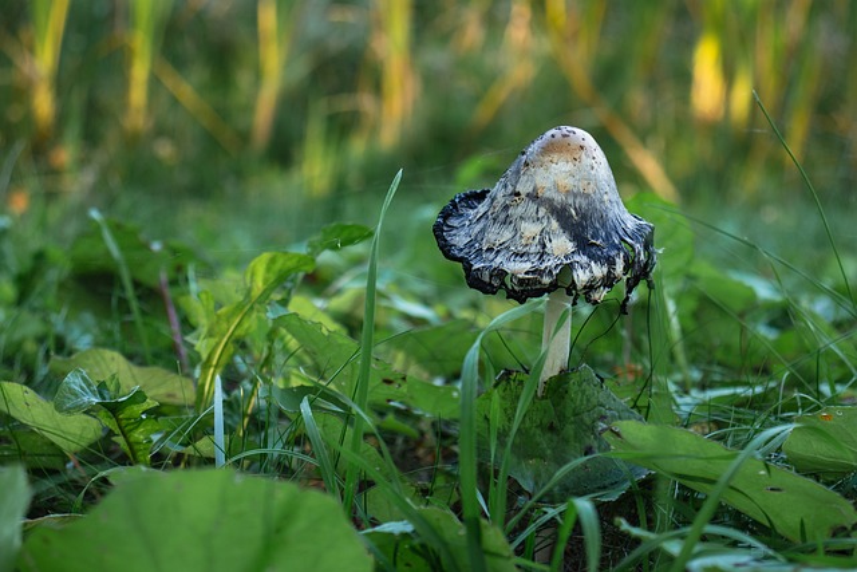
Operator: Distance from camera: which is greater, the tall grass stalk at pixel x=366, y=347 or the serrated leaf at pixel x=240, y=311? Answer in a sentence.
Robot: The more distant is the serrated leaf.
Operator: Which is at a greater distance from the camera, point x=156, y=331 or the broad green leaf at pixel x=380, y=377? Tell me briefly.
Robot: Looks like point x=156, y=331.
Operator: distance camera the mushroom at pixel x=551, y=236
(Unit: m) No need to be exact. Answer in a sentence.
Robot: I'd estimate 0.39 m.
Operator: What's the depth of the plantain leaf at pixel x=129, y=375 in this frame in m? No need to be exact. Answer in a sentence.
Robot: Its depth is about 0.47 m.
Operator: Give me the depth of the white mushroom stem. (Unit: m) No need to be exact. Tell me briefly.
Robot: About 0.42 m.
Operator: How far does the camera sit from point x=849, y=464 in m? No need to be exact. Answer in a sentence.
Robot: The depth is 0.39 m.
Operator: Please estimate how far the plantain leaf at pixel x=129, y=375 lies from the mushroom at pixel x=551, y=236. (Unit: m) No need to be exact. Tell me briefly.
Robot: About 0.16 m, straight-line.
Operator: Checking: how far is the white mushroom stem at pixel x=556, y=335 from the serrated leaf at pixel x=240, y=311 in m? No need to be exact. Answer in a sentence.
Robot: It's about 0.12 m.
